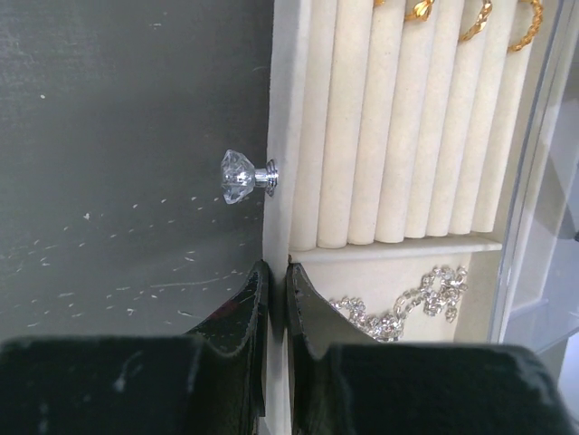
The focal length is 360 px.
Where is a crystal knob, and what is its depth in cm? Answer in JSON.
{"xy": [240, 176], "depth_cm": 13.0}
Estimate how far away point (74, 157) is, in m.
0.16
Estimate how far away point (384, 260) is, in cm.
19.6
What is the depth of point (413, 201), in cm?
18.9
